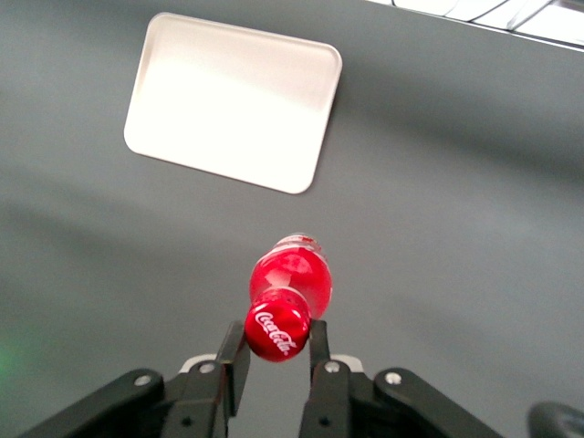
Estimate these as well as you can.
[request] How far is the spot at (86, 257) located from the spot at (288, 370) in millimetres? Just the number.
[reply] 430
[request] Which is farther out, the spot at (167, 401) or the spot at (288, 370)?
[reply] spot at (288, 370)
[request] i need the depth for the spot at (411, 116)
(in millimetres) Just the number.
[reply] 568
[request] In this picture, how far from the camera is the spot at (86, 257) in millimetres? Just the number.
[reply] 656
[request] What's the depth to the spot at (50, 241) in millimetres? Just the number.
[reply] 667
